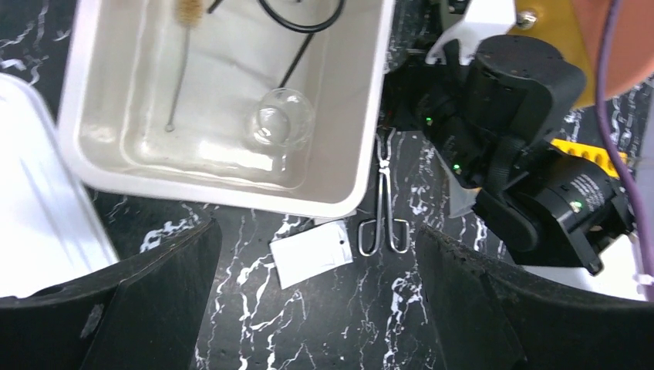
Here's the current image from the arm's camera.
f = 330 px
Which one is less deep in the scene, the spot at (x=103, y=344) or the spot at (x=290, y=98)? The spot at (x=103, y=344) sits closer.
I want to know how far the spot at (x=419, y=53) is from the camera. 31.6 cm or so.
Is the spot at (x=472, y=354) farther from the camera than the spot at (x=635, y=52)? No
